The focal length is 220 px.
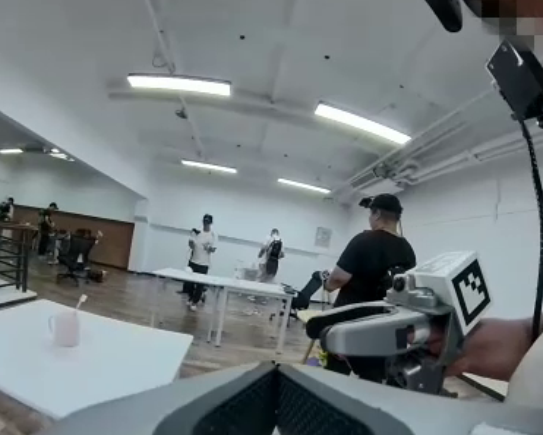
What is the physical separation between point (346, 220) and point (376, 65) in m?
4.147

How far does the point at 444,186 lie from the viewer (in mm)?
3095

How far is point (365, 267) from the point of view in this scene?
114.4 cm

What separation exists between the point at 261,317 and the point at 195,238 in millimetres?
1826

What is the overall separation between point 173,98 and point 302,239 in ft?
13.720

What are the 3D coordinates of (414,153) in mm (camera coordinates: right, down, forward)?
(2207, -1070, 3104)

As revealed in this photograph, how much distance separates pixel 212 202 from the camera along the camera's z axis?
5.608m

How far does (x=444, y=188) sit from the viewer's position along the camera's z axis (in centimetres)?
308.8

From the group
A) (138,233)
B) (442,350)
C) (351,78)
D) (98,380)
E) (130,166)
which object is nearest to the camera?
(442,350)

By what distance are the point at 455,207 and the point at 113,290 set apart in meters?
5.842

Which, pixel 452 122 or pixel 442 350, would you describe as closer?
pixel 442 350

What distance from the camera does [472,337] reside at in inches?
6.30

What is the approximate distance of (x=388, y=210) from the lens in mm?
1325

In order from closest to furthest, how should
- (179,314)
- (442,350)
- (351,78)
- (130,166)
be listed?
(442,350), (351,78), (179,314), (130,166)

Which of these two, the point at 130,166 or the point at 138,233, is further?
the point at 138,233

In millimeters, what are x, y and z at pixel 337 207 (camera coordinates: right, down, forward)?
(1783, -304, 5913)

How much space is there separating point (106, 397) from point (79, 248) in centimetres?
403.0

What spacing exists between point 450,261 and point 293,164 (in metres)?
4.957

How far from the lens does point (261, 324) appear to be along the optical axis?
319.6cm

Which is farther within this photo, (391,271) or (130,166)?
(130,166)

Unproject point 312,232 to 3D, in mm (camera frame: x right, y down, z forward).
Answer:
(1073, 371, 5728)

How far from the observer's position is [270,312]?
12.951 ft

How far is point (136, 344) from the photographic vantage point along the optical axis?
0.646 m
